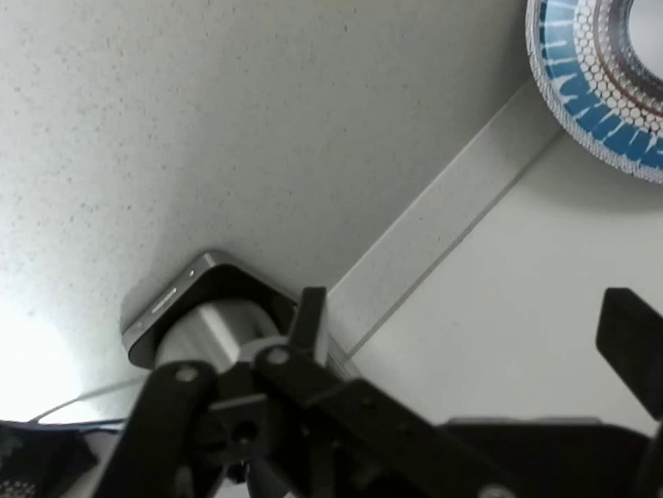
**is the spot at pixel (182,279) more distant from the lens than the spot at pixel (581,454)
(Y/N)**
Y

**Can you tell how far the spot at pixel (128,460) is from the camera?**
86 mm from the camera.

**How much further from the lens than the spot at pixel (182,106) is the spot at pixel (391,191)?**
That's about 263 mm.

**Need depth of the spot at pixel (608,129) from the camera.**
Maybe 624 mm.

**is the camera less than 1000 mm away from the spot at pixel (83,281)
(Y/N)**
Y

**How far is it from the spot at pixel (391,191) over to the spot at pixel (182,106)?**
The distance is about 360 mm.

**The spot at pixel (182,279) is how far from the spot at pixel (83,281)?**
The distance is about 105 mm.

